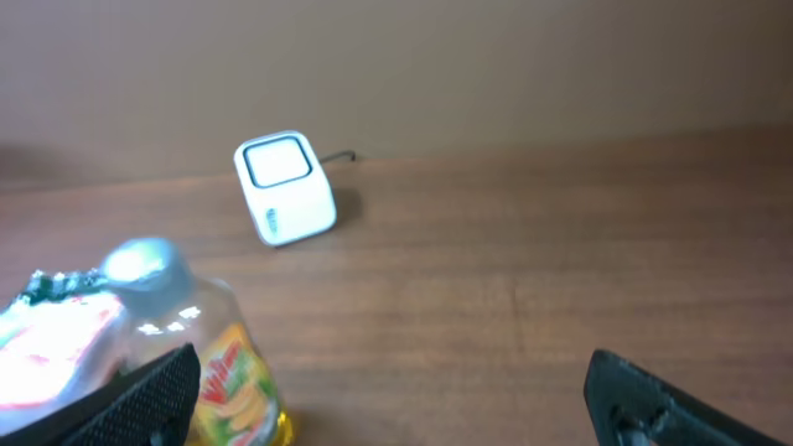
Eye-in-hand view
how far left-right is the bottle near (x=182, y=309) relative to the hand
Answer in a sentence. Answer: With respect to the gripper tips, the lateral displacement of the bottle near (x=182, y=309) is 0.098 m to the left.
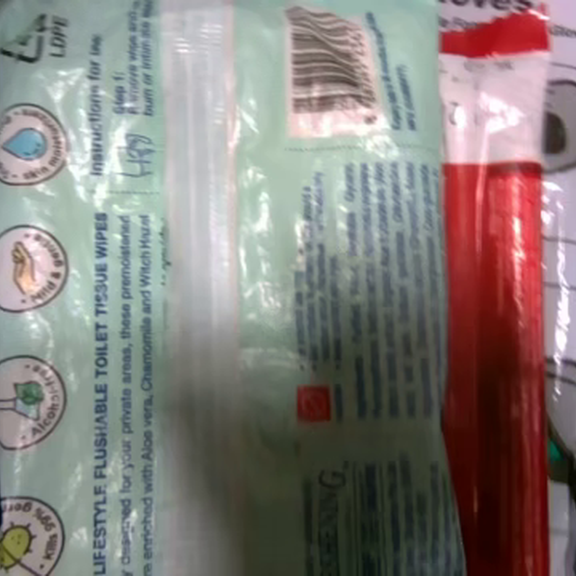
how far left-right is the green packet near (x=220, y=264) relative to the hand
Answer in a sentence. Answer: With respect to the gripper tips, the lateral displacement of the green packet near (x=220, y=264) is 0.013 m to the left.
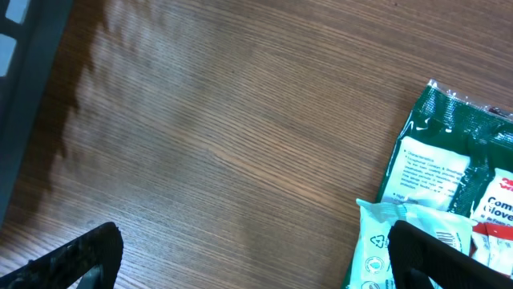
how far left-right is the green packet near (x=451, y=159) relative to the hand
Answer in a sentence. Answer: With respect to the gripper tips, the lateral displacement of the green packet near (x=451, y=159) is 0.151 m to the right.
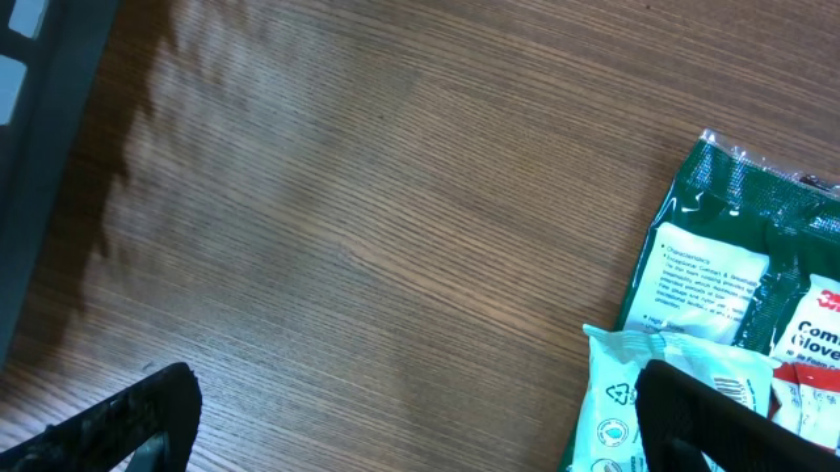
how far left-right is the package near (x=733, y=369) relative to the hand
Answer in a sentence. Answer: With respect to the gripper tips, the lateral displacement of the package near (x=733, y=369) is 0.139 m to the right.
